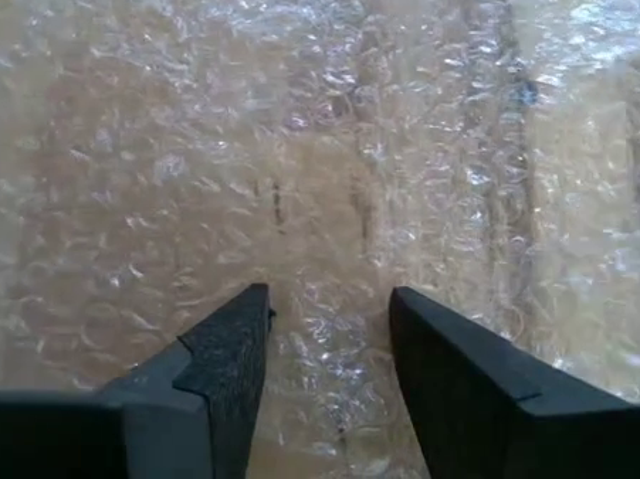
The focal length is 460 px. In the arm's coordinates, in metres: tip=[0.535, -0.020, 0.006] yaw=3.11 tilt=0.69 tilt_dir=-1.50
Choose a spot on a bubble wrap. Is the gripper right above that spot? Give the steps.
Bubble wrap: at (179, 133)
Spot straight below the gripper: (331, 307)
Error right in the image ≈ -0.037 m
Error up in the image ≈ 0.045 m
Image right, in the arm's axes = (cos(yaw), sin(yaw)) = (cos(3.11), sin(3.11)) = (-1.000, 0.032)
Image up, in the arm's axes = (-sin(yaw), cos(yaw)) = (-0.032, -1.000)
Move = error right × image right + error up × image up = -0.037 × (-1.000, 0.032) + 0.045 × (-0.032, -1.000) = (0.036, -0.046) m
New position = tip + move = (0.535, -0.020) + (0.036, -0.046) = (0.571, -0.066) m
Length of the move = √(0.036² + (-0.046)²) = 0.058 m
Lined up (within 0.02 m)? 0.058 ≥ 0.02, so no
